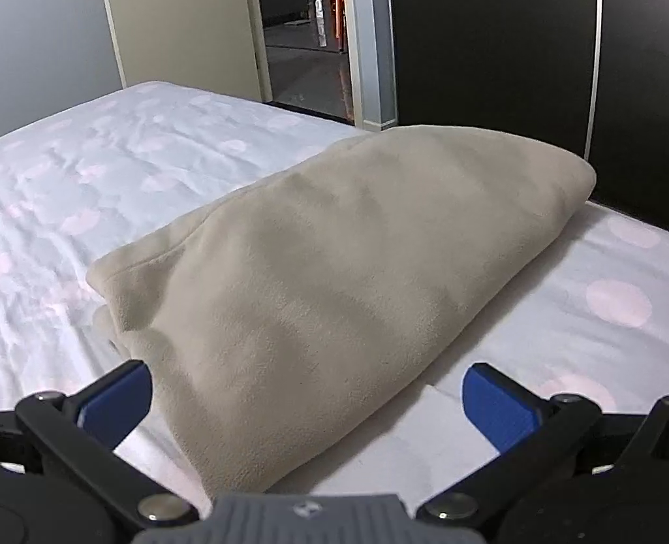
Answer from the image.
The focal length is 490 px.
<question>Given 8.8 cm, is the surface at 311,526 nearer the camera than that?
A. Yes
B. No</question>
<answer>A</answer>
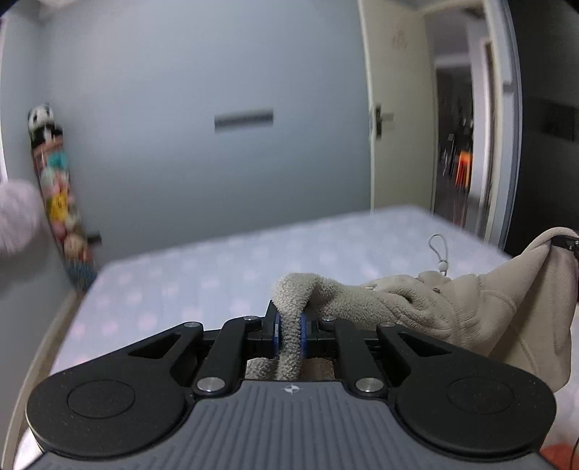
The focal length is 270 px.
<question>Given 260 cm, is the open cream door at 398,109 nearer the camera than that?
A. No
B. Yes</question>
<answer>B</answer>
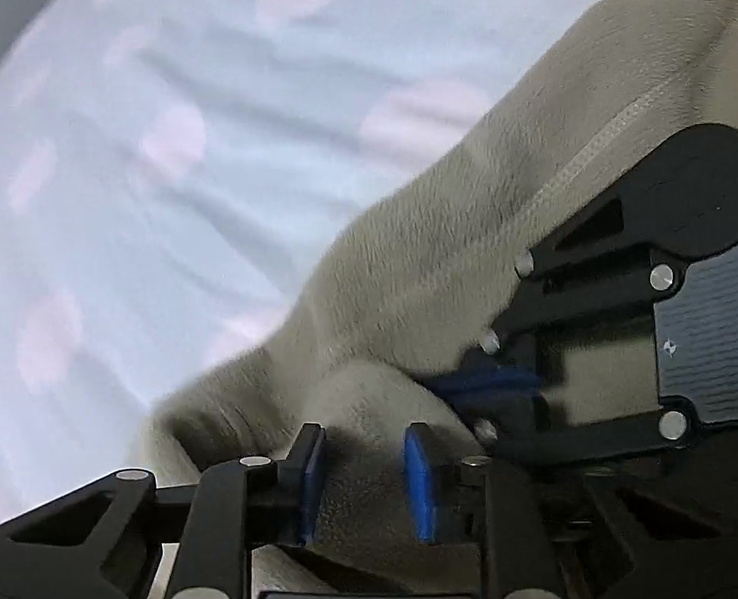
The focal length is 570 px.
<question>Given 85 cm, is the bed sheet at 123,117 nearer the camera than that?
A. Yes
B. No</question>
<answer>A</answer>
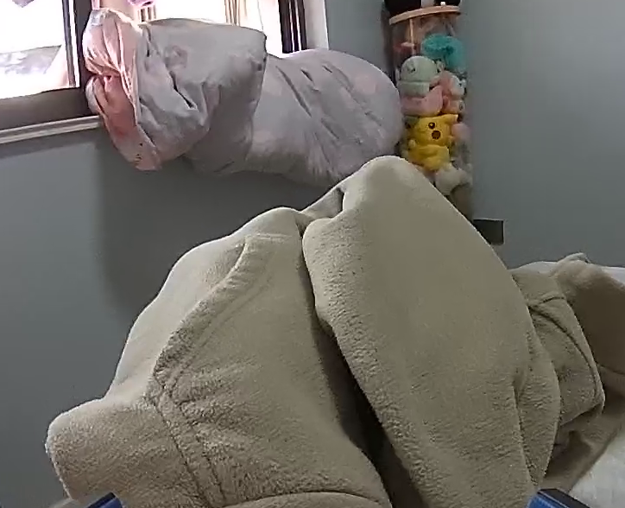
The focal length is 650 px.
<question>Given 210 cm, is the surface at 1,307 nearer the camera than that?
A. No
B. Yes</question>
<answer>B</answer>
